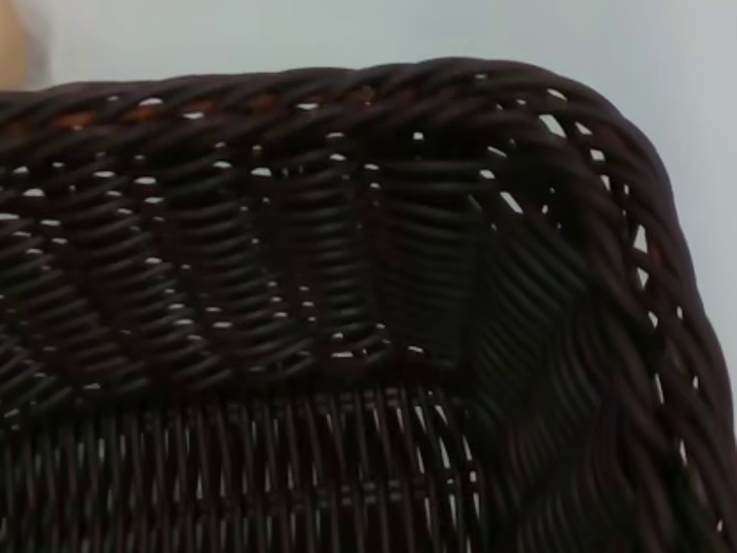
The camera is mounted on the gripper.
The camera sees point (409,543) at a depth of 337mm.
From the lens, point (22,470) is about 347mm away.
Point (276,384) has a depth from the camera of 356mm.
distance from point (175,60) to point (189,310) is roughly 120mm
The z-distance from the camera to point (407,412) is 352mm.
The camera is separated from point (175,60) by 398mm.
